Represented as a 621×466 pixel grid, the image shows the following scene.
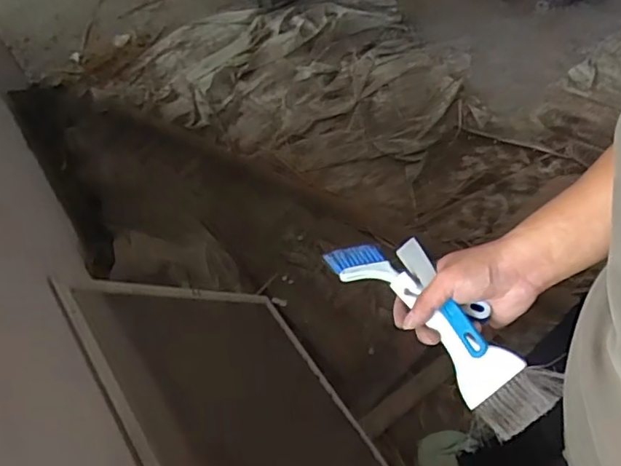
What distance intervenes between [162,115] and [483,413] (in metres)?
1.464

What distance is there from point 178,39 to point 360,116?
657 millimetres

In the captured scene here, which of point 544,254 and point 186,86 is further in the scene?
point 186,86

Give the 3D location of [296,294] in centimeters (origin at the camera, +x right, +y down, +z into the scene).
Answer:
(-3.6, 16.2, 148.0)

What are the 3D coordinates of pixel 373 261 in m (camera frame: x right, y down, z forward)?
(0.067, 0.030, 0.591)

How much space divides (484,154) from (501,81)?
29.7cm

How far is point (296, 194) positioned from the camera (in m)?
1.614

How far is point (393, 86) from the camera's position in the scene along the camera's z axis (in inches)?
69.06

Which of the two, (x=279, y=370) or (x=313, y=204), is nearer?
(x=279, y=370)

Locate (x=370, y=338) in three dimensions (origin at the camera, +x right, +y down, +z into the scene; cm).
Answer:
(15.5, 27.4, 144.6)

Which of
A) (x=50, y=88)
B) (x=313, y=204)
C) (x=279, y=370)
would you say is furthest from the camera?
(x=50, y=88)

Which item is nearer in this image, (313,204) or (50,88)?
(313,204)

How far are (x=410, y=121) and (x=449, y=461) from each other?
3.200ft

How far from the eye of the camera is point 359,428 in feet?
4.275

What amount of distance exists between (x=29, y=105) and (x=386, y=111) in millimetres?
1056

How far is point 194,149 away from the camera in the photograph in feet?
5.505

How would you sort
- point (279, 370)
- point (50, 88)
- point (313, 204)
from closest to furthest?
1. point (279, 370)
2. point (313, 204)
3. point (50, 88)

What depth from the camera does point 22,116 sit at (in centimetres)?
165.2

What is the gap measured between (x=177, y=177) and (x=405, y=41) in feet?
2.817

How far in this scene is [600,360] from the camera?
0.392 m

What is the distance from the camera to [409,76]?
1.770m

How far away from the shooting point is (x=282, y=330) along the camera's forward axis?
137.6 cm

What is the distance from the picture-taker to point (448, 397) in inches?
53.58
